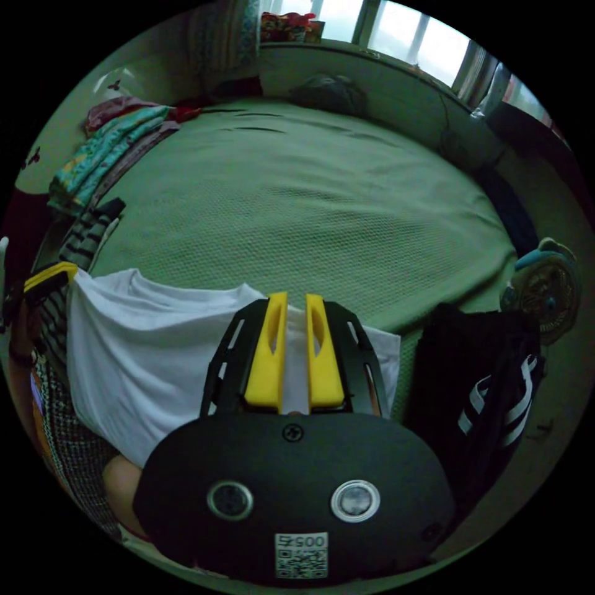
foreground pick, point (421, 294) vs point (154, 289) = Point (154, 289).
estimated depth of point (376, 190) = 316 millimetres.
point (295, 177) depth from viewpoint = 297 millimetres.
